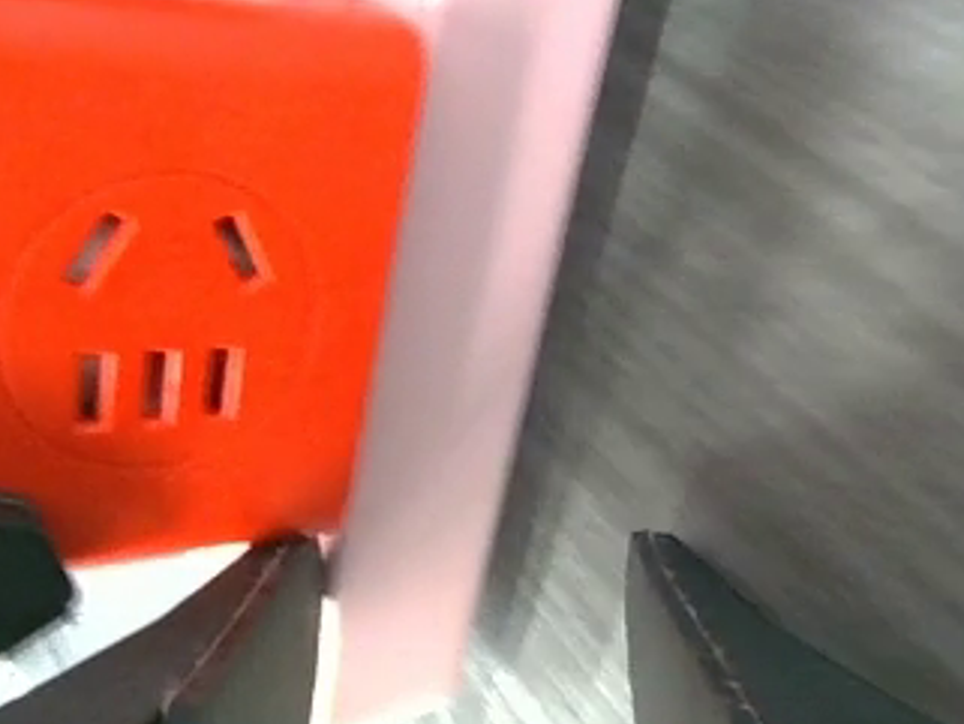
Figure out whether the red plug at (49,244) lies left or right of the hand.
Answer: left
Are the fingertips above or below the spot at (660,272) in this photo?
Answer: below
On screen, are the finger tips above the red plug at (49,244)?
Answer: no
